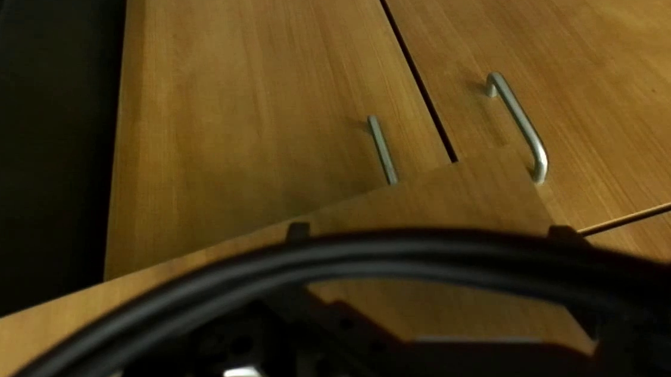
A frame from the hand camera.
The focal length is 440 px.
When you look at this picture and think about how far things are from the camera, which would you say is nearer, the spot at pixel (230, 292) or the spot at pixel (190, 246)?
Options: the spot at pixel (230, 292) | the spot at pixel (190, 246)
-> the spot at pixel (230, 292)
how far away is the spot at pixel (406, 137) from the camera in this shot
Options: 40 centimetres | 19 centimetres
-> 40 centimetres
What's the depth of the spot at pixel (322, 341) in this frame?
Options: 5 centimetres | 2 centimetres | 9 centimetres | 3 centimetres
-> 9 centimetres
Which is at a greater distance from the camera, the spot at pixel (124, 125) or the spot at pixel (516, 31)?
Options: the spot at pixel (124, 125) | the spot at pixel (516, 31)
-> the spot at pixel (124, 125)
